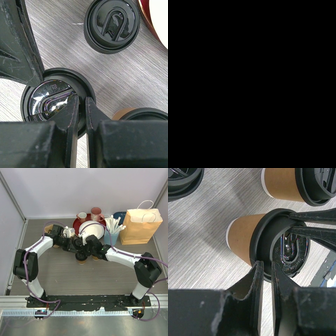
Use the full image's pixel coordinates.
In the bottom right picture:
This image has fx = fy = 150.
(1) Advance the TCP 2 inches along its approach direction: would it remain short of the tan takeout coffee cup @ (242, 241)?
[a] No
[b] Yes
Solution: a
